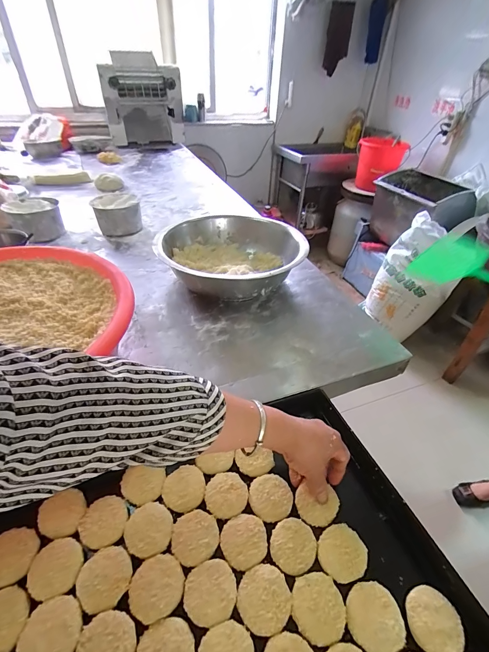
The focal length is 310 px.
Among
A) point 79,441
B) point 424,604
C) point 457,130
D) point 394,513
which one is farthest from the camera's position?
point 457,130

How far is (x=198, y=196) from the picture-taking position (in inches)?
48.28

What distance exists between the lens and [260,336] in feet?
2.111

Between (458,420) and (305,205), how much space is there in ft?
5.785

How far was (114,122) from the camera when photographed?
1.998 metres

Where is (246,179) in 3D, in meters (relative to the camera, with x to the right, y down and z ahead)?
(0.020, -1.190, 2.525)

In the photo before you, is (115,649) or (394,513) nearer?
(115,649)

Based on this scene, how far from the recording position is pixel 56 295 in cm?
51.9

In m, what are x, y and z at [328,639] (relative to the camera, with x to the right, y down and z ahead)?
(0.090, 0.335, 0.332)

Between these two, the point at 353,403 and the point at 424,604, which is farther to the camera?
the point at 353,403

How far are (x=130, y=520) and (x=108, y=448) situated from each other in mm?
204

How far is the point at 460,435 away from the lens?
57.73 inches

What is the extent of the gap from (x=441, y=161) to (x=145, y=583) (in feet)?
8.003

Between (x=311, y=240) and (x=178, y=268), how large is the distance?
204.6 centimetres

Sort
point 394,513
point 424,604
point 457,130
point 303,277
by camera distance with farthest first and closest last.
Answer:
point 457,130 → point 303,277 → point 394,513 → point 424,604

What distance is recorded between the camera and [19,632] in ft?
1.062

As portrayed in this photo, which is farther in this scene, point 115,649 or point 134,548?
point 134,548

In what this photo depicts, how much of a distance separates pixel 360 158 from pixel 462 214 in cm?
75.2

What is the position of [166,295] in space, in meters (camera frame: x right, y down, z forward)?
(-0.186, -0.072, 0.745)

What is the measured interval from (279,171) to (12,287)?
2.345 metres

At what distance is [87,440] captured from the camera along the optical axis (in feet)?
0.842

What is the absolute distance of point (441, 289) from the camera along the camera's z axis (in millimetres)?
1526

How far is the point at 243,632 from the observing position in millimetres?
333
